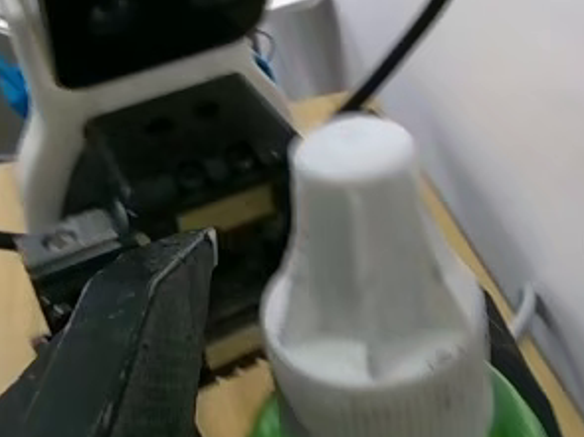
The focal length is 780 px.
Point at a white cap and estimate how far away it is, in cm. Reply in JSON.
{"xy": [373, 313], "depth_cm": 9.2}
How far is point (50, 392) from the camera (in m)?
0.07
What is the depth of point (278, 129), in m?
0.15
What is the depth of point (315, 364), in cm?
9.3
